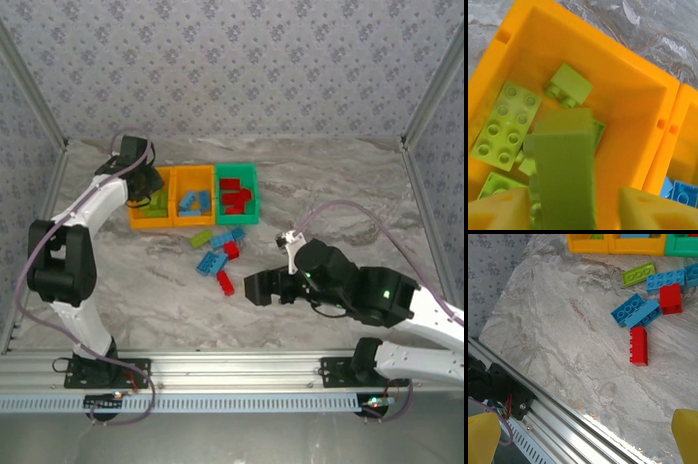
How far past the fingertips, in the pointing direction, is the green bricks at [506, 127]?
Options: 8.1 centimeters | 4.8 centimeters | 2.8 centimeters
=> 8.1 centimeters
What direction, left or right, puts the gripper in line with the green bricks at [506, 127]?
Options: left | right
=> left
